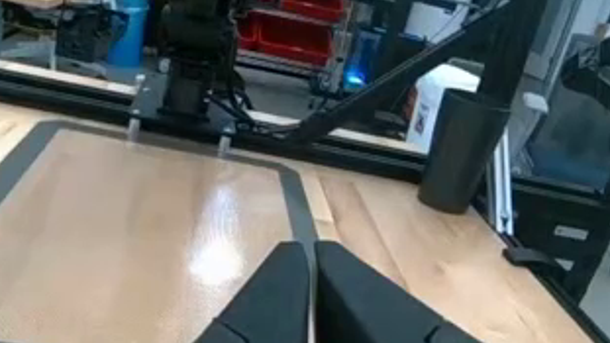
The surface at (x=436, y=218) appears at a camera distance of 713 millimeters.
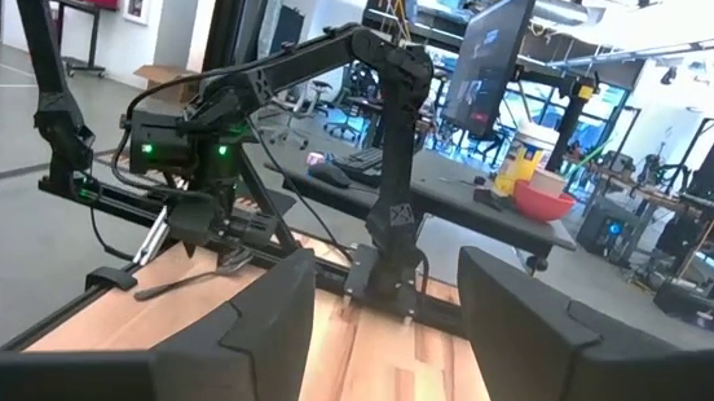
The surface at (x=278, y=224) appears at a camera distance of 721 millimeters.
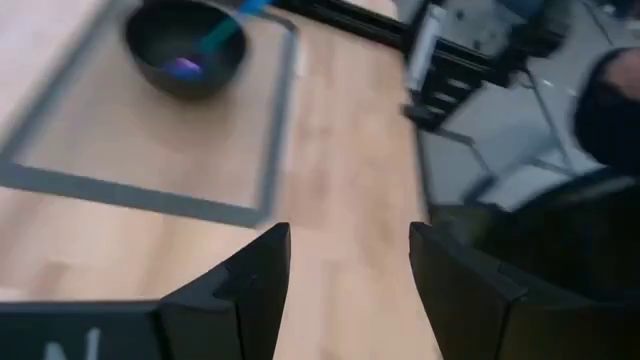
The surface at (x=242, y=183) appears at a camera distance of 403 millimeters.
